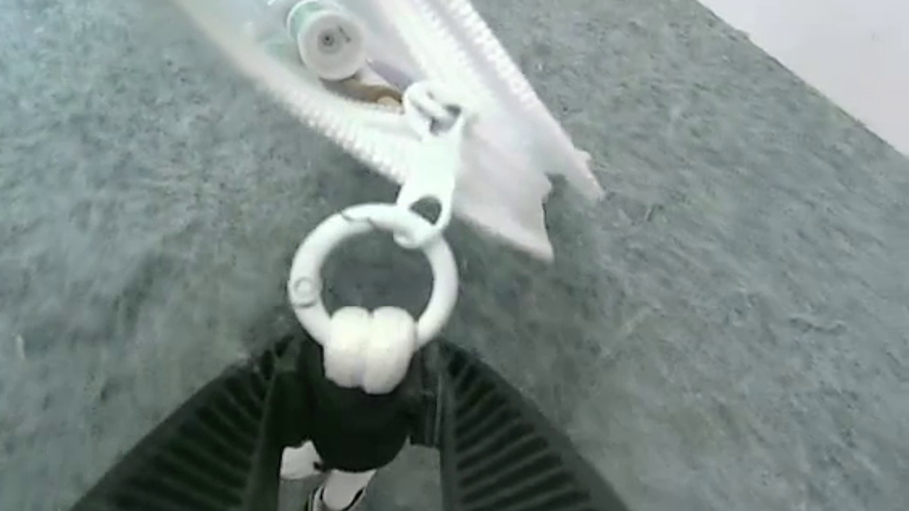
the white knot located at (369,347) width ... 0.014 meters
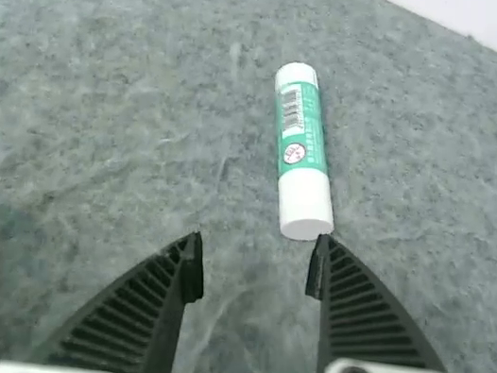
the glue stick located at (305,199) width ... 0.025 meters
